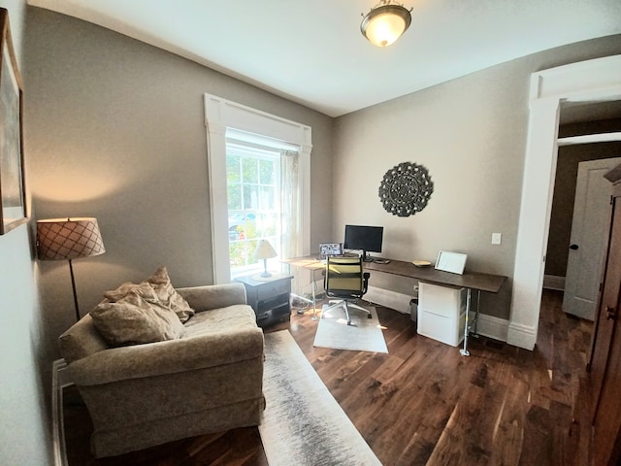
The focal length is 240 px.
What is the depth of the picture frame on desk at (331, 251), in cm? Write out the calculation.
Edges: (319, 251), (342, 251)
True size ≈ 33.8 cm
Apparent size = 342 - 319 = 23 px
Depth = focal length × true size / apparent size = 240 × 33.8 / 23 = 352.7 cm
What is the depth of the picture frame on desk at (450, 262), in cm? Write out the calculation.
Edges: (436, 259), (465, 265)
True size ≈ 34.4 cm
Apparent size = √((465 - 436)² + (265 - 259)²) = 30 px
Depth = focal length × true size / apparent size = 240 × 34.4 / 30 = 275.2 cm
